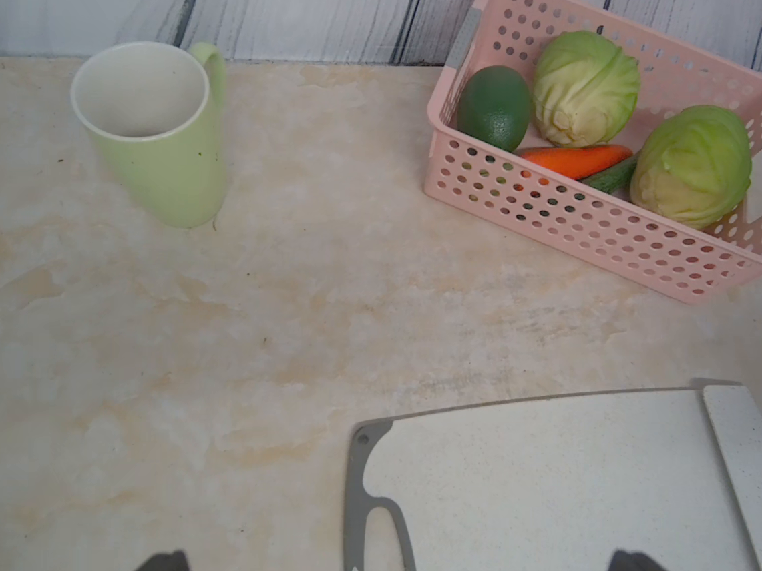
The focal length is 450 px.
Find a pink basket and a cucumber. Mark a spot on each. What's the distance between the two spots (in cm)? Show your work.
Pink basket: pixel (684, 261), depth: about 35.1 cm
Cucumber: pixel (626, 167), depth: about 41.4 cm
Difference in the image plane: about 8.8 cm
Depth difference = 41.4 - 35.1 = 6.3 cm
Total distance = sqrt(difference in the image plane^2 + depth difference^2) = sqrt(8.8^2 + 6.3^2) = 10.8 cm
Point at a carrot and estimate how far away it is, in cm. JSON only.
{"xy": [577, 164], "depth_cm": 40.6}
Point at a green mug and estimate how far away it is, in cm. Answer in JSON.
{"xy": [145, 89], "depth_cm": 30.9}
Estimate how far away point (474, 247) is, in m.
0.386
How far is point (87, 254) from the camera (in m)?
0.337
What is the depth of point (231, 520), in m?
0.282
